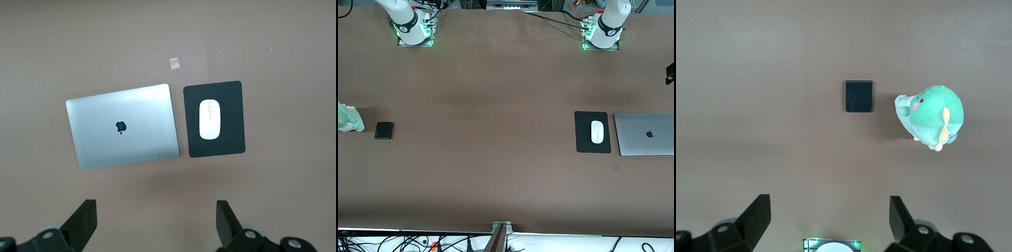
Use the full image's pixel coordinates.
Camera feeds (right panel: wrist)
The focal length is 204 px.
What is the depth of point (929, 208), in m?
0.65
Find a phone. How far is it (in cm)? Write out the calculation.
Position in the image: (858, 96)
Opposite edges: (859, 80), (859, 112)
Size in pixels = 112 - 80 = 32 px
Actual size ≈ 8.8 cm
Depth = focal length · actual size / size in pixels = 204 · 8.8 / 32 = 56.1 cm
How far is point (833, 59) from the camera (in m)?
0.54
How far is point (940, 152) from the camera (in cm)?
59.5
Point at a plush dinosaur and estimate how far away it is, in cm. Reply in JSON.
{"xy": [932, 116], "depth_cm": 38.9}
